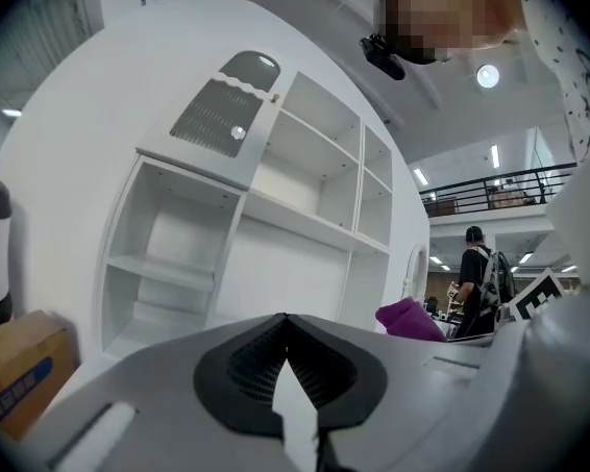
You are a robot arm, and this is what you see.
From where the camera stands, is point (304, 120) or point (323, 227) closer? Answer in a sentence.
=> Point (323, 227) is in front.
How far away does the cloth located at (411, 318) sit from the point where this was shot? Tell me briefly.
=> Looks like 6.6 inches.
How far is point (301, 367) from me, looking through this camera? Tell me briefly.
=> Depth: 3.3 inches.
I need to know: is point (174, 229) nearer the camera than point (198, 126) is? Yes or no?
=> no
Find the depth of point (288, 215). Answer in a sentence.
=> It's roughly 19.4 inches from the lens.
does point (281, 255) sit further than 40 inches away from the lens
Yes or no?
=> no
